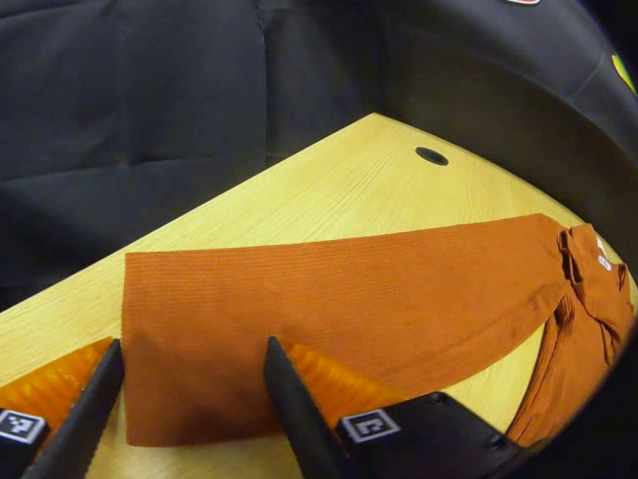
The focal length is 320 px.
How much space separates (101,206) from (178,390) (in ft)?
1.74

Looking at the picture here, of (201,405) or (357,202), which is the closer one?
(201,405)

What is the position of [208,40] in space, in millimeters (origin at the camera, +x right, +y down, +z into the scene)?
(-154, -386, 417)

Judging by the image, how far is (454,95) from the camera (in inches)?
17.95

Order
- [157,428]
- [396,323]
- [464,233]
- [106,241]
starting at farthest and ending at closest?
[106,241] > [464,233] > [396,323] > [157,428]

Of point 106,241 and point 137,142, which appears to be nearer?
point 137,142

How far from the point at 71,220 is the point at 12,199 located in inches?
5.36

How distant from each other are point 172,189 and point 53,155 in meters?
0.24

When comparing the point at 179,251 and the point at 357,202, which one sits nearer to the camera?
the point at 179,251

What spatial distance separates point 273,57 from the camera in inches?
19.51

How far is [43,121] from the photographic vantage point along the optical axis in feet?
1.11

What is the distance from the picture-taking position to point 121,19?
31.2 cm

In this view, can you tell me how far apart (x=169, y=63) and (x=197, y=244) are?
418 millimetres

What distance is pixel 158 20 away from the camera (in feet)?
1.14

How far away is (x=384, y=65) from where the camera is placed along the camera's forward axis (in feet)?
1.57

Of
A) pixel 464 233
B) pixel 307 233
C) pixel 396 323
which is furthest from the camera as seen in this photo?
pixel 464 233

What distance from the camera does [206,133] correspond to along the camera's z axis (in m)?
0.52

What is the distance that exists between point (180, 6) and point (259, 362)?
57.2 centimetres

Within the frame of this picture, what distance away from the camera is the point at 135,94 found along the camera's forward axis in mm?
408

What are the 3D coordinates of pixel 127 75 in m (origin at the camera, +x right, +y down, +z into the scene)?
(-0.288, -0.312, 0.380)

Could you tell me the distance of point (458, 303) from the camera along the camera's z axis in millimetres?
217

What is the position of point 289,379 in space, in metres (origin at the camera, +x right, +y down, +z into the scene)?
(-0.007, 0.063, 0.115)

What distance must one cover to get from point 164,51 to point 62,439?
1.863 ft
